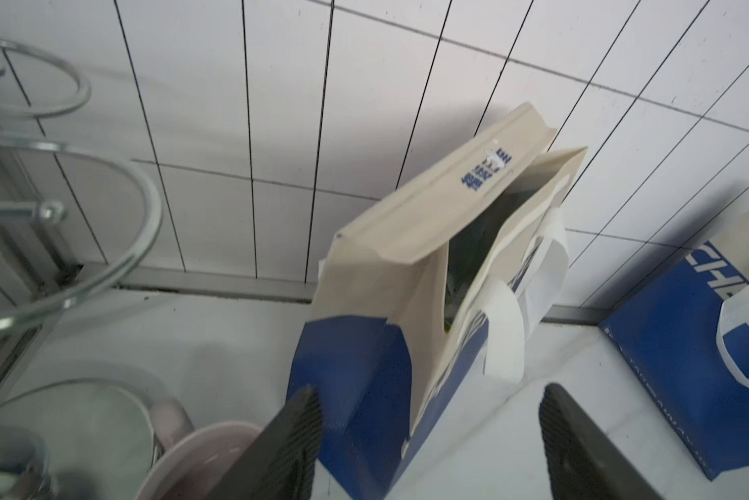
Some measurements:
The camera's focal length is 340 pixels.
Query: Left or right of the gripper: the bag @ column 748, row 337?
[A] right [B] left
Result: [A]
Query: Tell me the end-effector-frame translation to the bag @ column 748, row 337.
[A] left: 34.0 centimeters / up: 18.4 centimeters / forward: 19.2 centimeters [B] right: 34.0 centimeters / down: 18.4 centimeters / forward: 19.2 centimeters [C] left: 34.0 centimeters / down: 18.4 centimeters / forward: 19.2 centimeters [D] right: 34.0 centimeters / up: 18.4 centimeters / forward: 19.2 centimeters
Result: [B]
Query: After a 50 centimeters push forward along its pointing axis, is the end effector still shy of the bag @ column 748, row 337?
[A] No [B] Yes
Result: [A]
